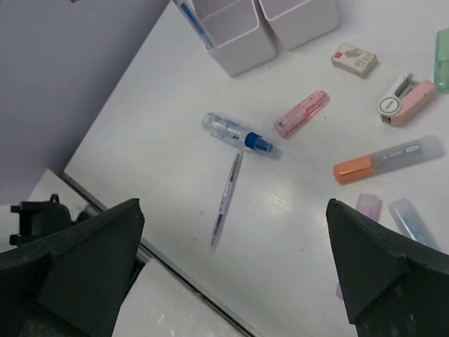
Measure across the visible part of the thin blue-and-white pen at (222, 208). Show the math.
True size ≈ 15.2 cm
Edge pixels: (211, 250), (240, 149)
Apparent size = √((240 - 211)² + (250 - 149)²) = 105 px
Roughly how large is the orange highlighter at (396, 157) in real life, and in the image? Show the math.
True size ≈ 12.0 cm
Edge pixels: (335, 176), (442, 144)
Apparent size = √((442 - 335)² + (176 - 144)²) = 112 px
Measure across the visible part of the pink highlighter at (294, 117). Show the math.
True size ≈ 8.5 cm
Edge pixels: (278, 132), (325, 92)
Apparent size = √((325 - 278)² + (132 - 92)²) = 62 px
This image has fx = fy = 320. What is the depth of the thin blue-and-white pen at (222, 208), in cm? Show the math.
Depth = focal length × true size / apparent size = 320 × 15.2 / 105 = 46.3 cm
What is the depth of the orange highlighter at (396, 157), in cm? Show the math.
Depth = focal length × true size / apparent size = 320 × 12.0 / 112 = 34.3 cm
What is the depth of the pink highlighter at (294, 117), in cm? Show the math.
Depth = focal length × true size / apparent size = 320 × 8.5 / 62 = 43.9 cm
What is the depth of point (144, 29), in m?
0.770
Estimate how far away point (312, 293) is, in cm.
36.2
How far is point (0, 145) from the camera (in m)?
0.631
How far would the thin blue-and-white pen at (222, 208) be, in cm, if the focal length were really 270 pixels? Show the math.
Depth = focal length × true size / apparent size = 270 × 15.2 / 105 = 39.1 cm
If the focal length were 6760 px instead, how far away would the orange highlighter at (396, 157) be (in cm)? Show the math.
Depth = focal length × true size / apparent size = 6760 × 12.0 / 112 = 724.3 cm
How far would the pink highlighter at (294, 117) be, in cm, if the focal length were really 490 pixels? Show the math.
Depth = focal length × true size / apparent size = 490 × 8.5 / 62 = 67.2 cm
